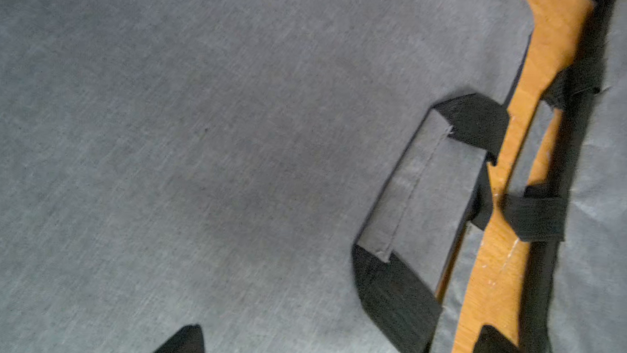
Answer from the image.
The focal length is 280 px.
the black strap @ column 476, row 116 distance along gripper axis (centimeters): 12.4
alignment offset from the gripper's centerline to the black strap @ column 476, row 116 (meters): right by 0.100 / up by 0.035
